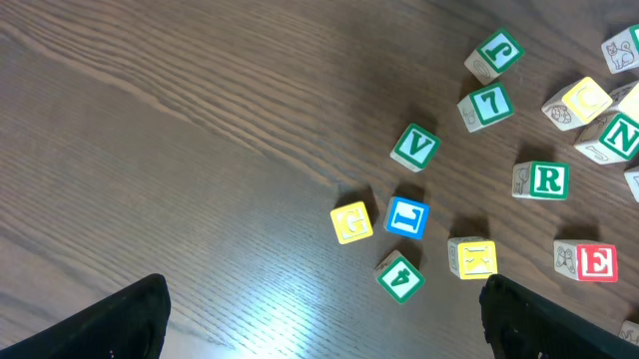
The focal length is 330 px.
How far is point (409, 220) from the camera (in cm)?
27.1
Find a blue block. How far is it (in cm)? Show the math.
Position in the image: (406, 215)
Edges: (387, 213), (425, 223)
Apparent size = √((425 − 387)² + (223 − 213)²) = 39 px
Real size ≈ 3.2 cm
Distance = focal length × real size ÷ apparent size = 330 × 3.2 ÷ 39 = 27.1 cm
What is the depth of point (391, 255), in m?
0.290
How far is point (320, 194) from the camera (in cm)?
30.9
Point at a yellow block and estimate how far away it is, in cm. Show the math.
Position in the image: (349, 215)
Edges: (334, 228), (368, 217)
Apparent size = √((368 − 334)² + (228 − 217)²) = 36 px
Real size ≈ 3.0 cm
Distance = focal length × real size ÷ apparent size = 330 × 3.0 ÷ 36 = 27.5 cm
